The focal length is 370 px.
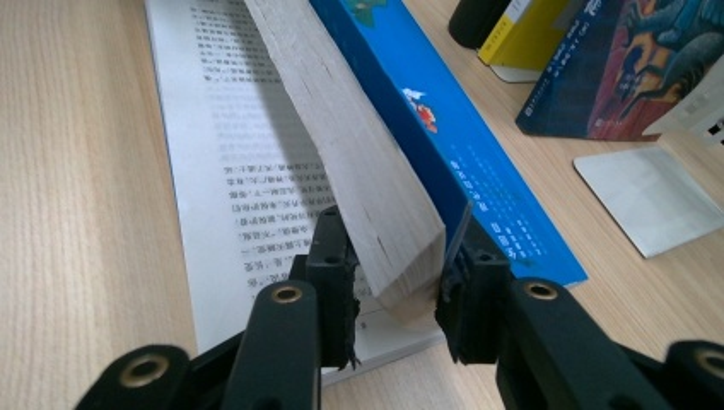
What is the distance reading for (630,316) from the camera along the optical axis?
0.210 metres

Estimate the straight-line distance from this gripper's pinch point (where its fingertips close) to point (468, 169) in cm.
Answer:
9.3

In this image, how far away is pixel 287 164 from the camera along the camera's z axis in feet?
0.620

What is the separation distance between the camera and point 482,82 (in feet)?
0.994

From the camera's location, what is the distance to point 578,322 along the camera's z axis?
0.061 m

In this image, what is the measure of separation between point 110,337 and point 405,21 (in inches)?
9.63

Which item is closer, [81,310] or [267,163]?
[81,310]

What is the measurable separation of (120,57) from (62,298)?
5.32 inches

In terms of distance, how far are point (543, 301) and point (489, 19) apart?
301mm

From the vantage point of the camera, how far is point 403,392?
14.9 cm

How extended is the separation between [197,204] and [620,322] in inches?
9.08

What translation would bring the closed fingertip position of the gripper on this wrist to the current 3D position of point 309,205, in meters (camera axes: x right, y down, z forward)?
(-0.034, -0.006, 0.067)

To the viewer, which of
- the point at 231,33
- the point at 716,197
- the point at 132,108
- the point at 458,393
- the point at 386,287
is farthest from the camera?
the point at 716,197

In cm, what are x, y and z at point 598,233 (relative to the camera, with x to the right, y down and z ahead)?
(15.6, 1.9, 24.2)

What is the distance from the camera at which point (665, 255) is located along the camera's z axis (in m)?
0.250

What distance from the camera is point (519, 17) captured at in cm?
28.3

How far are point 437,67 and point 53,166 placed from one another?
0.208 meters

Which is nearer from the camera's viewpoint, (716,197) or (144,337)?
(144,337)

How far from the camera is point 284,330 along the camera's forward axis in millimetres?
60

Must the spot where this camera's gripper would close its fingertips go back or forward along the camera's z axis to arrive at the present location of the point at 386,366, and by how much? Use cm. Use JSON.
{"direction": "forward", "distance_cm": 4.0}

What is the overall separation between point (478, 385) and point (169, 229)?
148 mm

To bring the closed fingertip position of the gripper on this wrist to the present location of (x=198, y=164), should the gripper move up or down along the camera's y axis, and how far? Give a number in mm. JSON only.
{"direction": "up", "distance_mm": 25}

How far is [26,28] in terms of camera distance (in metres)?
0.191

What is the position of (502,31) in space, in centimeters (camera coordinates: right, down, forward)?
(11.3, -13.9, 29.6)

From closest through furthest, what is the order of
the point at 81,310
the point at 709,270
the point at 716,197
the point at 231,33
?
1. the point at 81,310
2. the point at 231,33
3. the point at 709,270
4. the point at 716,197

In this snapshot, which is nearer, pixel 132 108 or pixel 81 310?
pixel 81 310

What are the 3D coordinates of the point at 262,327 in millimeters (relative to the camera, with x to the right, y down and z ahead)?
(-16, 20, 61)
